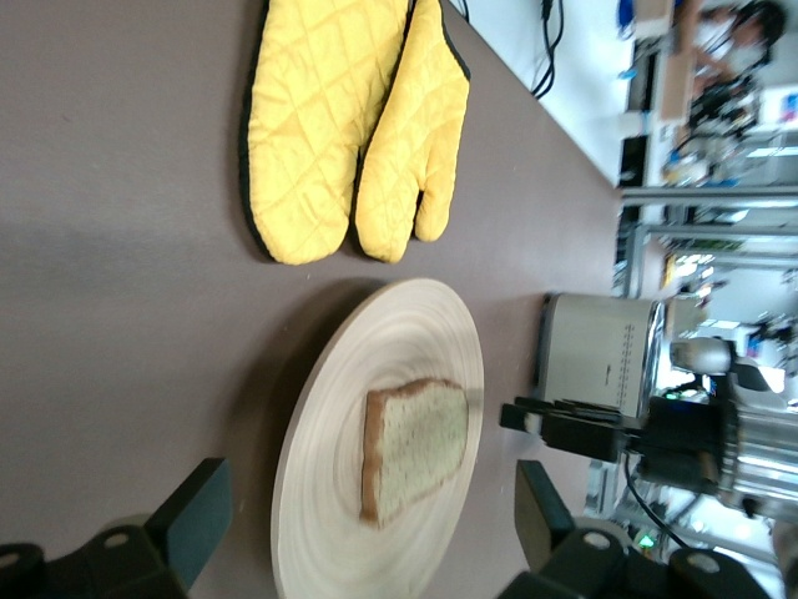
Estimate the straight-line distance from the gripper tips to the plate near (374, 362). In centimeters, please. Number only. 21.9
